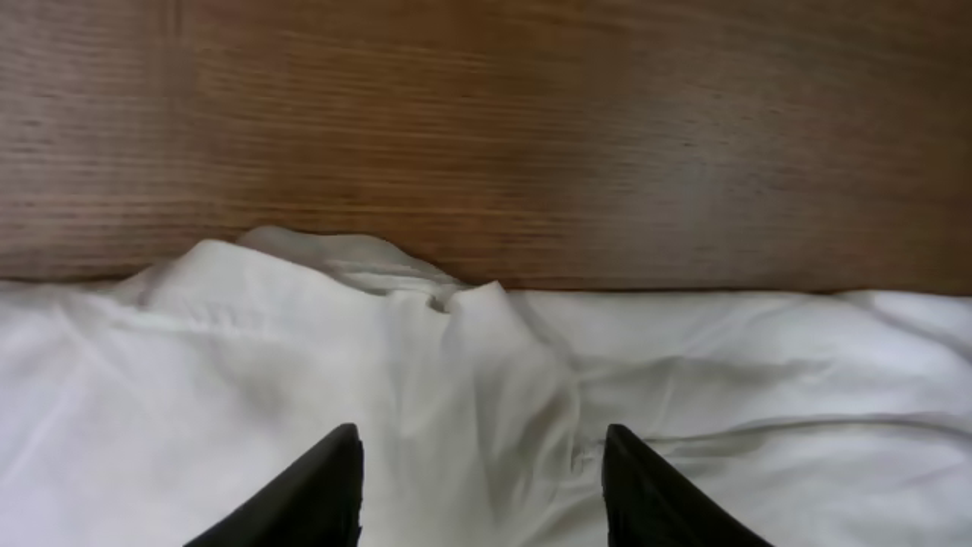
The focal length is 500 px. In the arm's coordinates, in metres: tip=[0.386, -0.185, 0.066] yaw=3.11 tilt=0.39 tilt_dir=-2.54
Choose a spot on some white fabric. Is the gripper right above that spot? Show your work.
White fabric: at (187, 371)
Spot straight below the gripper: (415, 329)
Gap right in the image ≈ -0.068 m
Gap up in the image ≈ -0.007 m
Image right, in the arm's axes = (cos(yaw), sin(yaw)) = (cos(3.11), sin(3.11)) = (-1.000, 0.032)
Image up, in the arm's axes = (-sin(yaw), cos(yaw)) = (-0.032, -1.000)
Move = gap right × image right + gap up × image up = -0.068 × (-1.000, 0.032) + (-0.007) × (-0.032, -1.000) = (0.068, 0.005) m
Target = tip + move = (0.386, -0.185) + (0.068, 0.005) = (0.454, -0.180) m
Distance to move = √(0.068² + 0.005²) = 0.068 m
Lined up (within 0.02 m)? 0.068 ≥ 0.02, so no
